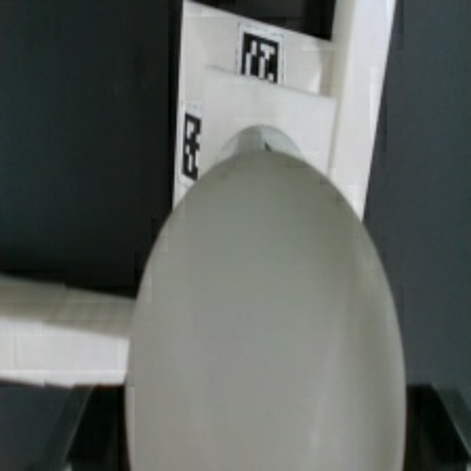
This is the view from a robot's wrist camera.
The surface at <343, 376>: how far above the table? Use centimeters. About 14.9 centimetres.
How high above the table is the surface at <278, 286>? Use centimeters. About 14.4 centimetres.
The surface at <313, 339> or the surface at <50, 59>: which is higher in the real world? The surface at <313, 339>.
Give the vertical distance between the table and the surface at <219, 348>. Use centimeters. About 14.7 centimetres.
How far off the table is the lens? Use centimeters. About 20.2 centimetres.
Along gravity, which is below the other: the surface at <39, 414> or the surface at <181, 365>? The surface at <39, 414>.
